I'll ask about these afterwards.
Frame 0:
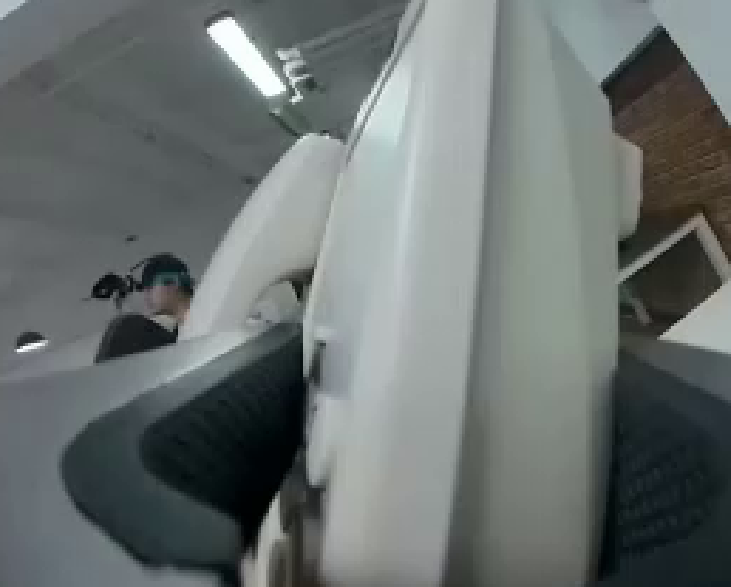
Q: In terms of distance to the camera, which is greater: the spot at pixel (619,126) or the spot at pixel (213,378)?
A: the spot at pixel (619,126)
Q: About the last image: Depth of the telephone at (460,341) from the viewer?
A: 6.4cm
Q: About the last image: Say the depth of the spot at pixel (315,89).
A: 326.5cm
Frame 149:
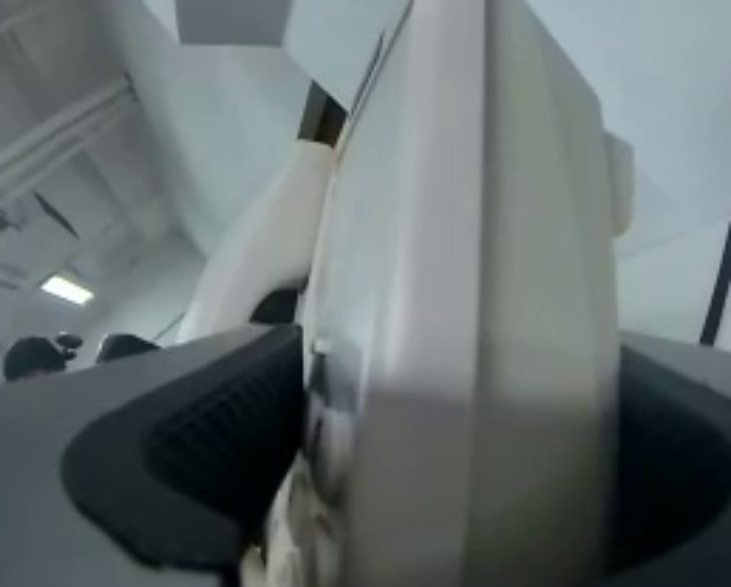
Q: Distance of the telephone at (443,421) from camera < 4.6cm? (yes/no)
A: no
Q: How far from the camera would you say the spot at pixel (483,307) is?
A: 6.7cm
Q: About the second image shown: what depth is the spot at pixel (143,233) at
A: 465.8cm
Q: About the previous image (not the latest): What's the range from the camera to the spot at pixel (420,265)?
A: 6.5cm
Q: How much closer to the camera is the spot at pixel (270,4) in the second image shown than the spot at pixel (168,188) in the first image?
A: 439.5cm
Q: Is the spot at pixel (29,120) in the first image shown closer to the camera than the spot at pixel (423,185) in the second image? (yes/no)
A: no
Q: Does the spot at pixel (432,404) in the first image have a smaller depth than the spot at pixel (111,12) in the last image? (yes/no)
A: yes
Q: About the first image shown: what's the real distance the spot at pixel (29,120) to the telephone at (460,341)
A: 388.5cm
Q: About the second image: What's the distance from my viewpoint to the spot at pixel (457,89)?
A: 6.9cm
